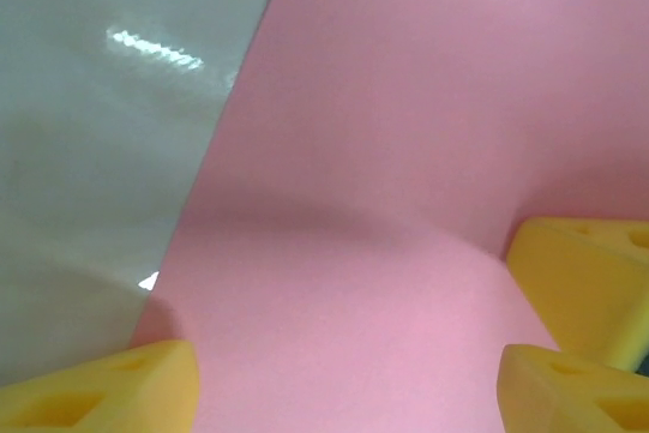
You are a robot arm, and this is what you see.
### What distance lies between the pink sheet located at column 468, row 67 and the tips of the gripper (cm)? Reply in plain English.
The separation between the fingertips and the pink sheet located at column 468, row 67 measures 6.8 centimeters.

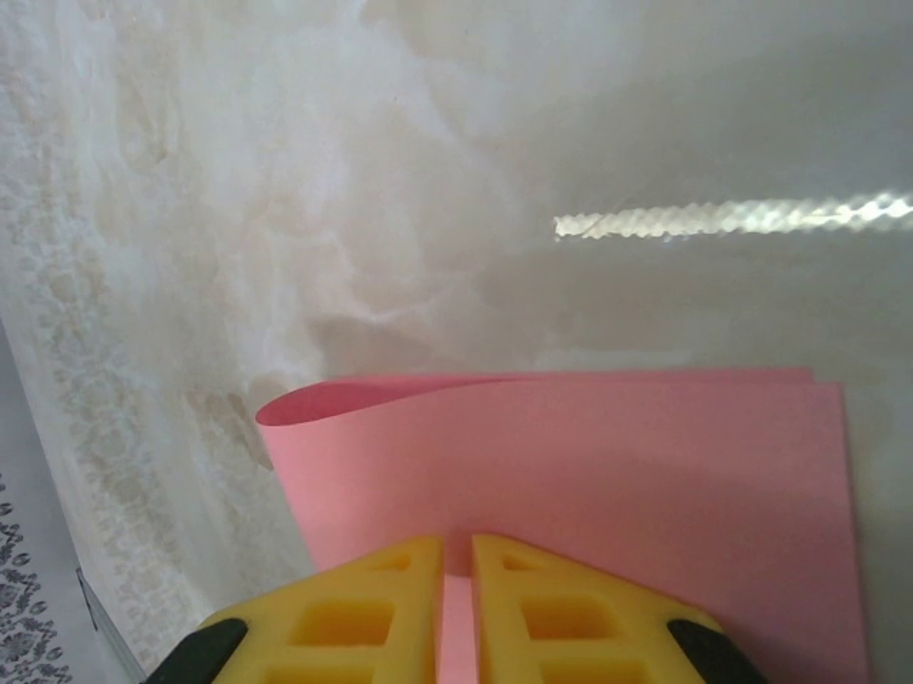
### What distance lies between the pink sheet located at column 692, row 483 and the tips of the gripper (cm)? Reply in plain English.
The separation between the fingertips and the pink sheet located at column 692, row 483 measures 4.4 centimeters.

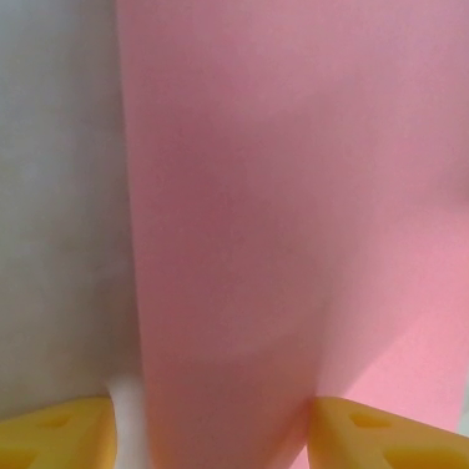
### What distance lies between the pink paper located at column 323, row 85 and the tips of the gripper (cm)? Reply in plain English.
The separation between the fingertips and the pink paper located at column 323, row 85 measures 6.4 centimeters.

